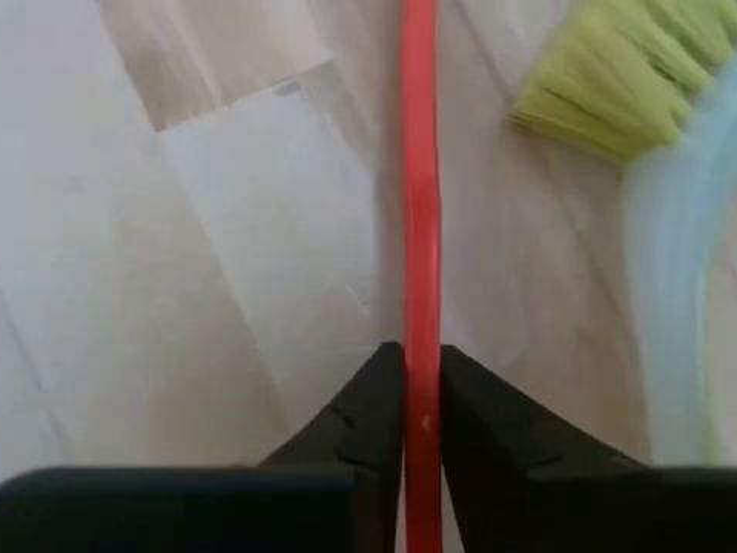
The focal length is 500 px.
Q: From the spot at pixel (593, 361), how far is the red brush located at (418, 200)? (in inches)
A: Taking depth into account, the spot at pixel (593, 361) and the red brush located at (418, 200) are 2.2 inches apart.
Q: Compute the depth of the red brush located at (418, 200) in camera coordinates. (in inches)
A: The camera is separated from the red brush located at (418, 200) by 4.2 inches.
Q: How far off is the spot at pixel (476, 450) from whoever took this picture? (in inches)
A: The depth of the spot at pixel (476, 450) is 3.0 inches.
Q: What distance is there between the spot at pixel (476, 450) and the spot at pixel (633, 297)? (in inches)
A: As the crow flies, the spot at pixel (476, 450) to the spot at pixel (633, 297) is 2.5 inches.
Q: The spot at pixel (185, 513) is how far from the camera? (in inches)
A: The photo places the spot at pixel (185, 513) at a depth of 1.4 inches.
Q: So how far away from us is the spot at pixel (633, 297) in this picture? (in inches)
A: The camera is separated from the spot at pixel (633, 297) by 4.5 inches.
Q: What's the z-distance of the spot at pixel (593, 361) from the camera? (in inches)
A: The distance between the lens and the spot at pixel (593, 361) is 4.5 inches.
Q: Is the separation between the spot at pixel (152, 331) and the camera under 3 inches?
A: no
